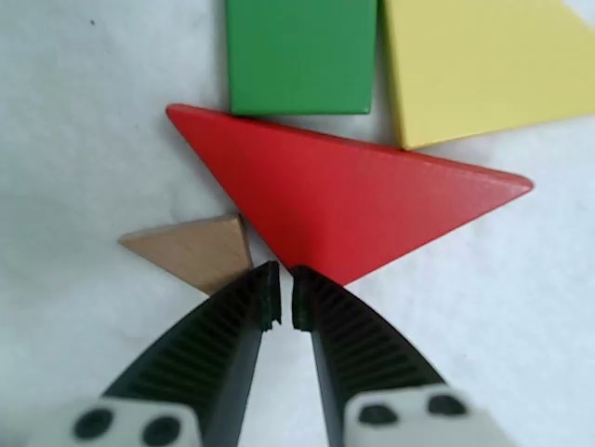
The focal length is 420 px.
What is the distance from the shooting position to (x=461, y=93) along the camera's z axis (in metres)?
0.096

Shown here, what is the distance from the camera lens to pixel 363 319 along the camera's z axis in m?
0.099

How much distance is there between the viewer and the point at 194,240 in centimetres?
11.8

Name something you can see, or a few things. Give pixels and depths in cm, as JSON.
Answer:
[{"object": "small tan triangle", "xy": [196, 250], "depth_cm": 12.0}, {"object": "green square", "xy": [302, 56], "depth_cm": 9.5}, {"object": "red triangle", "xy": [344, 196], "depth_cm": 10.7}]

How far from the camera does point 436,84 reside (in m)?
0.096

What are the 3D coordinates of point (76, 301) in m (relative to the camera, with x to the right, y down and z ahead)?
(-0.066, 0.026, 0.131)

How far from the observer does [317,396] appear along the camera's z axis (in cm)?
14.2

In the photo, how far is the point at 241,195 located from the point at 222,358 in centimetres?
4.1

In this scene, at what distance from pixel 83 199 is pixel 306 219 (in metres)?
0.064

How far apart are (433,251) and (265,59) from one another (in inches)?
2.83

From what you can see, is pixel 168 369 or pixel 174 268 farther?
pixel 174 268

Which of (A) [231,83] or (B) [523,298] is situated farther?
(B) [523,298]

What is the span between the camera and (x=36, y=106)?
0.111 meters

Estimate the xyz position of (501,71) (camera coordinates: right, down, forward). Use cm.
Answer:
(4.7, -3.3, 9.5)

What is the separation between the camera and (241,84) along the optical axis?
0.320 ft

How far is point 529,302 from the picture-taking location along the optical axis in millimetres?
129

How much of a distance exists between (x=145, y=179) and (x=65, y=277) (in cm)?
4.2
